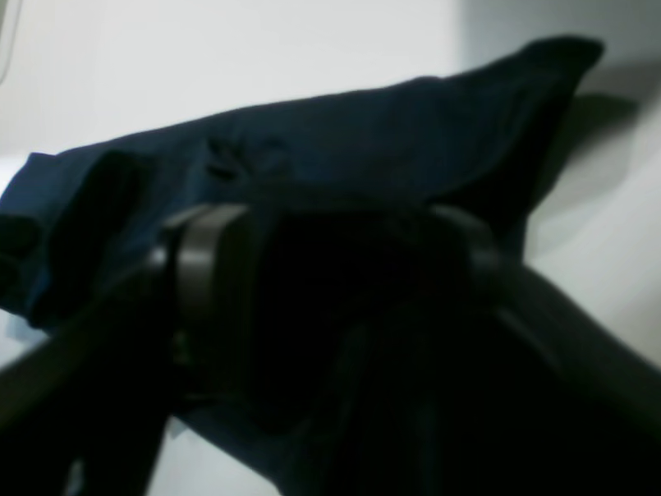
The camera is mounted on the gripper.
1. Between pixel column 238, row 466 and pixel column 544, row 71, what's closest to the camera?
[1] pixel column 544, row 71
[2] pixel column 238, row 466
1
2. what depth is pixel column 183, row 488 at
[1] 0.241 m
[2] 0.122 m
[3] 0.061 m
1
3. how far away is pixel column 530, row 42 from the camera in this shot
[1] 0.099 m
[2] 0.170 m
2
4. How far does pixel column 588, row 54 lie from the point of view of this shot?
[1] 0.093 m
[2] 0.054 m
[3] 0.157 m
3
5. Tell me the distance from the camera to pixel column 489, row 122.
[1] 0.285 m
[2] 0.155 m
2
6. Say whether pixel column 658, row 21 is located less than 0.3 m from the camera that shot this.
[1] No
[2] Yes
2
7. Not the pixel distance, the real one: how far is pixel column 489, row 122 from pixel column 544, row 71 (m)?
0.028 m.
